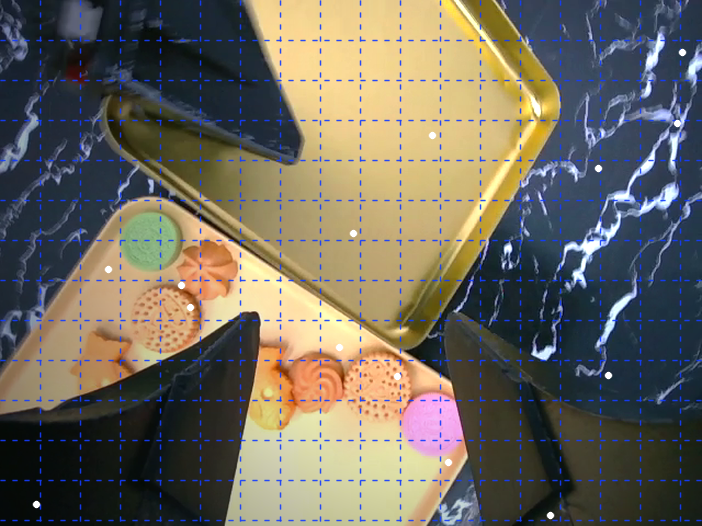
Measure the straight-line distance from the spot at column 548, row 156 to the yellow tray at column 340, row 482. 289 mm
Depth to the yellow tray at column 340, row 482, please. 302 mm
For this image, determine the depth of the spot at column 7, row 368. 302 mm
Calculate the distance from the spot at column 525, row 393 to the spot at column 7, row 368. 359 mm
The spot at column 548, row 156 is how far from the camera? 330 mm
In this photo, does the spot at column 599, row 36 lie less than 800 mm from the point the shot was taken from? yes
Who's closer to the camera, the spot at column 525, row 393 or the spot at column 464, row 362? the spot at column 525, row 393
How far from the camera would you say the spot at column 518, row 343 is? 315 mm
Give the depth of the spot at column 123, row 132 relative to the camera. 163 mm
